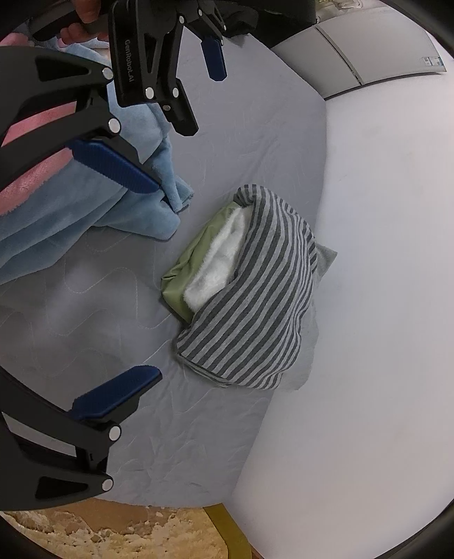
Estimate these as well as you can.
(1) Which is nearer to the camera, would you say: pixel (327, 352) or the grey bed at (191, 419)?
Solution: The grey bed at (191, 419).
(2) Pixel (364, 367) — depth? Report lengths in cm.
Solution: Approx. 52.7 cm.
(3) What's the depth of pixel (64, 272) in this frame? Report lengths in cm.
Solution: Approx. 37.8 cm.
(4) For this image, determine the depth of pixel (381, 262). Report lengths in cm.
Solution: Approx. 58.1 cm.
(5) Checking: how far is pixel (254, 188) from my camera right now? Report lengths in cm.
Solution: Approx. 55.6 cm.
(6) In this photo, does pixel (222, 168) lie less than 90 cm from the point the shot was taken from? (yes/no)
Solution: Yes.
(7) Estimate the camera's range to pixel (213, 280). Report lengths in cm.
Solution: Approx. 43.8 cm.
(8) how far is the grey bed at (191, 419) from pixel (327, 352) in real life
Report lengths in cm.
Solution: Approx. 49.5 cm.
